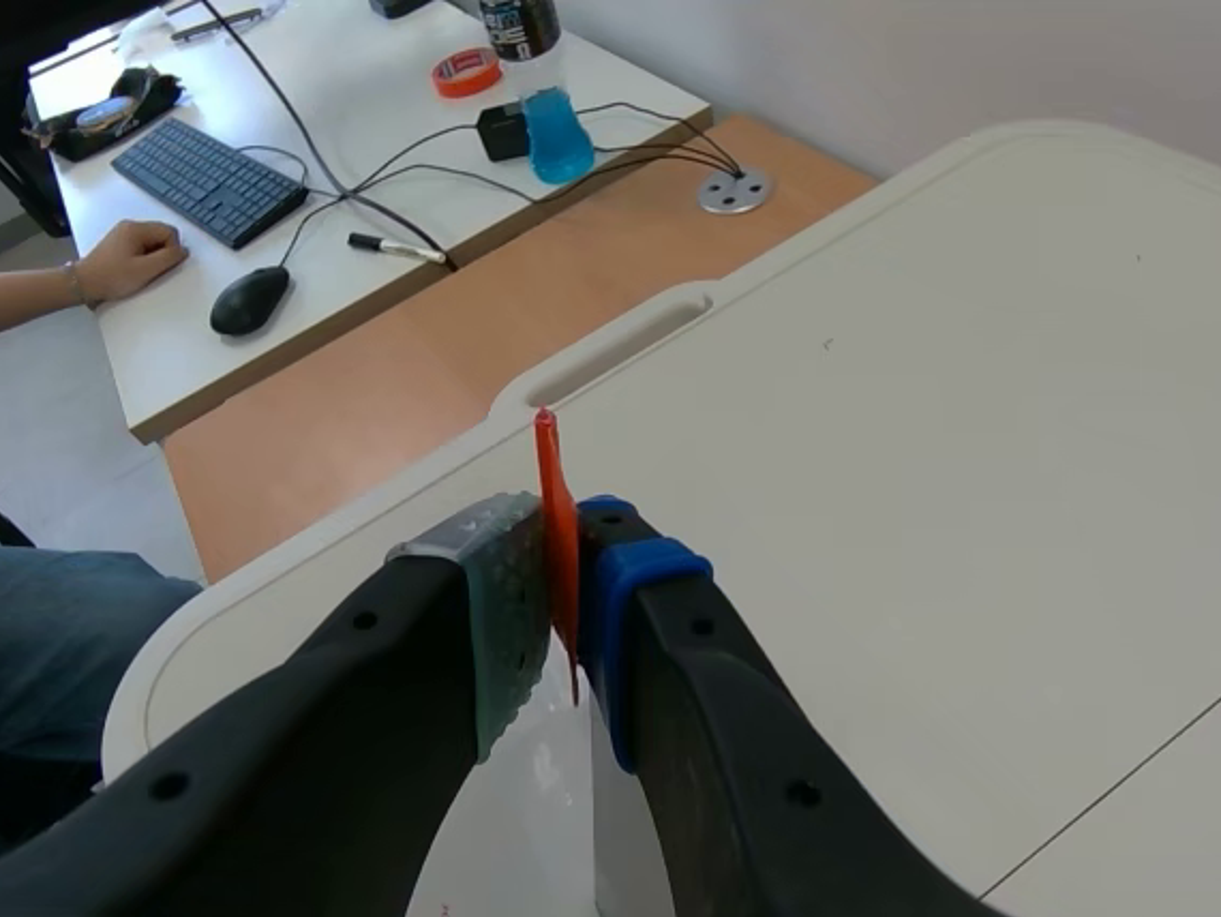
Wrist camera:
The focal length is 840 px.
Operator: Give me the longest visible dimension of the mouse.
1. 13.2 inches 2. 3.6 inches 3. 6.9 inches
Robot: 2.
